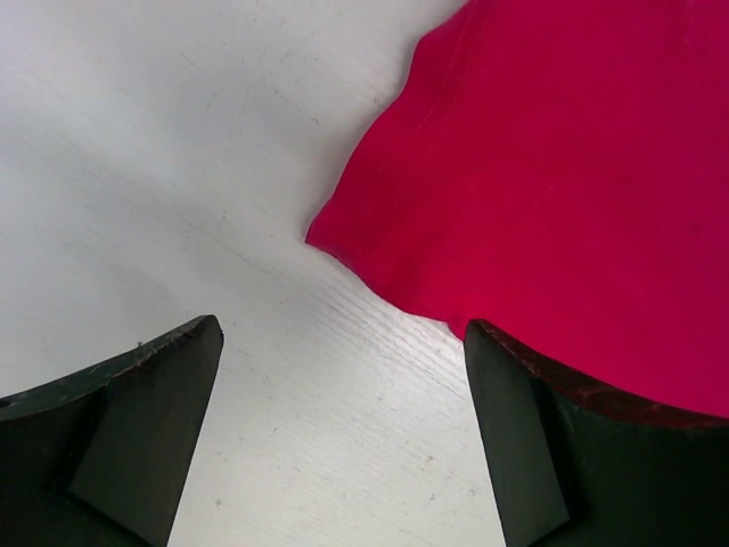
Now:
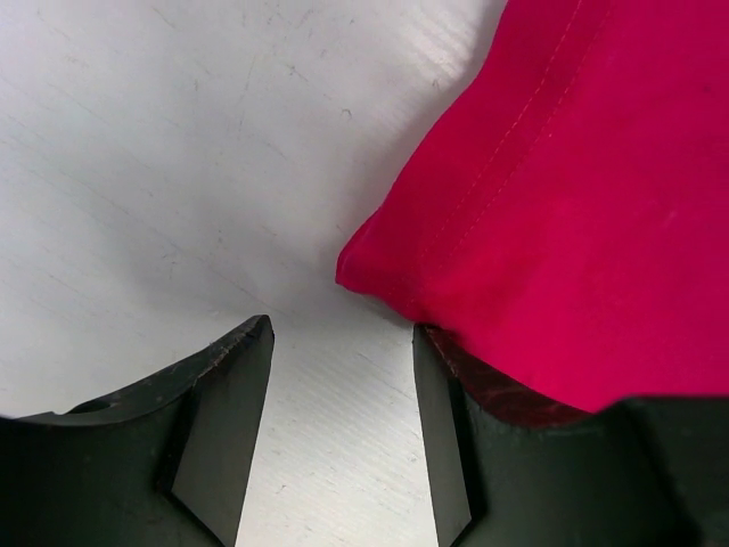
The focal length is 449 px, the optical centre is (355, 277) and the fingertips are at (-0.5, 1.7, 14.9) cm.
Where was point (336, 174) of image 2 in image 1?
[309, 166]
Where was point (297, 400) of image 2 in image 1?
[285, 349]
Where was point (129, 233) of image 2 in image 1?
[155, 215]
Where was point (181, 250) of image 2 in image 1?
[195, 227]
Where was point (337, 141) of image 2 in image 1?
[309, 142]
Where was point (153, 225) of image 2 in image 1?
[174, 208]
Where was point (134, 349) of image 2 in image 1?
[151, 312]
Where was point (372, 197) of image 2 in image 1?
[335, 181]
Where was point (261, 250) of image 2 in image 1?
[255, 224]
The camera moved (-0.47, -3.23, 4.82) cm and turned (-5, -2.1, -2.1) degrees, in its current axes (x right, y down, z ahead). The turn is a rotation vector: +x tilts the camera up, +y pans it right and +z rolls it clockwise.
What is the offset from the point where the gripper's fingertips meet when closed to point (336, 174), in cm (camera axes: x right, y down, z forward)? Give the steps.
Same point in image 1: (309, 166)
Lens distortion: small
Corrected for the turn = (309, 166) rotated by (5, 2.1, 2.1) degrees = (330, 122)
Parallax in y = 122 - 174 = -52 px
Pixels from centre = 122 - 277 = -155 px
Depth = (focal length * move down - pixels from centre * move ahead) / parallax = (449 * (-3.23) - (-155) * 4.82) / (-52) = (-1450.27 - (-747.1)) / (-52) = -703.17 / (-52) = 13.5 cm
Right of the camera = (x - centre x) * depth / focal length = (336 - 355) * 13.5 / 449 = -0.6 cm
Down from the camera = (y - centre y) * depth / focal length = (174 - 277) * 13.5 / 449 = -3.1 cm
Offset = (right, down, depth) - fingertips = (-0.6, -3.1, 13.5) - (-0.5, 1.7, 14.9) = (-0.1, -4.8, -1.4) cm
Would closing now pinch that exact spot? no
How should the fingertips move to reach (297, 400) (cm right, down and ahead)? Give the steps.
Same point in image 1: (285, 349)
Lens distortion: small
Corrected for the turn = (285, 349) rotated by (5, 2.1, 2.1) degrees = (301, 307)
Parallax in y = 307 - 400 = -93 px
Pixels from centre = 307 - 277 = 30 px
Depth = (focal length * move down - pixels from centre * move ahead) / parallax = (449 * (-3.23) - 30 * 4.82) / (-93) = (-1450.27 - 144.6) / (-93) = -1594.87 / (-93) = 17.1 cm
Right of the camera = (x - centre x) * depth / focal length = (297 - 355) * 17.1 / 449 = -2.2 cm
Down from the camera = (y - centre y) * depth / focal length = (400 - 277) * 17.1 / 449 = 4.7 cm
Offset = (right, down, depth) - fingertips = (-2.2, 4.7, 17.1) - (-0.5, 1.7, 14.9) = (-1.7, 3.0, 2.2) cm
Would closing now pinch that exact spot? no
